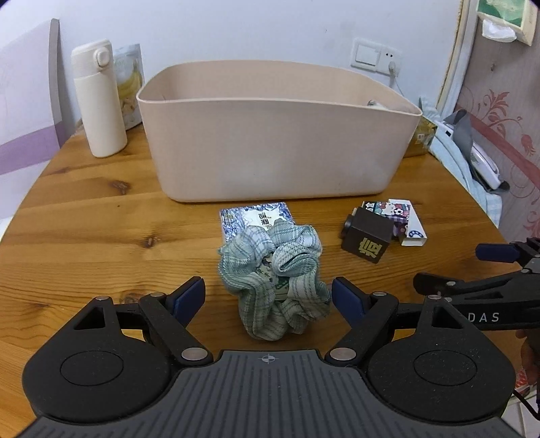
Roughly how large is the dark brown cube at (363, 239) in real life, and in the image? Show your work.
Actual size ≈ 4.4 cm
Edge pixels: (357, 256), (375, 213)
Size in the image = √((375 − 357)² + (256 − 213)²) = 47 px
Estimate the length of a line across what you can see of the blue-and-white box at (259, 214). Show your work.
Actual size ≈ 6.4 cm
Edge pixels: (221, 226), (287, 207)
Size in the image = √((287 − 221)² + (226 − 207)²) = 69 px
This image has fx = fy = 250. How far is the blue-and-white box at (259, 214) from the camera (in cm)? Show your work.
Depth = focal length × actual size / size in the image = 250 × 6.4 / 69 = 23.2 cm
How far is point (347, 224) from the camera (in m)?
0.221
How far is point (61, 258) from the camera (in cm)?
19.2
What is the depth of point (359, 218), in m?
0.221
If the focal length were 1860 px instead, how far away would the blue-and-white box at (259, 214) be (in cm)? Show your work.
Depth = focal length × actual size / size in the image = 1860 × 6.4 / 69 = 172.5 cm
